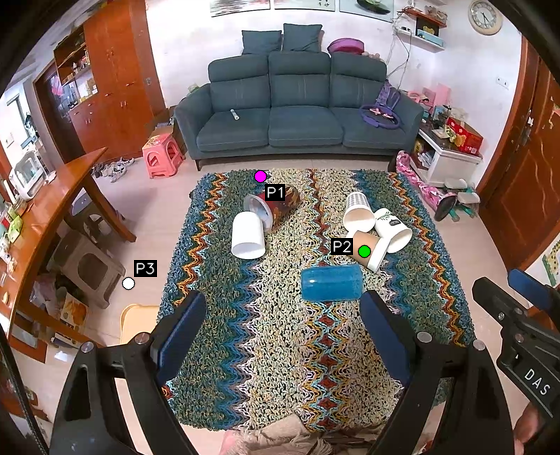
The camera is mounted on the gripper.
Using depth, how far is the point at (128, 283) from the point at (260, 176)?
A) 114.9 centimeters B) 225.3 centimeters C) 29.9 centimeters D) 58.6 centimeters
A

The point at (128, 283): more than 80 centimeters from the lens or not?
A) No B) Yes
B

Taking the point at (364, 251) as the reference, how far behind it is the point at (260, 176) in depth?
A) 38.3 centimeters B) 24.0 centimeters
B

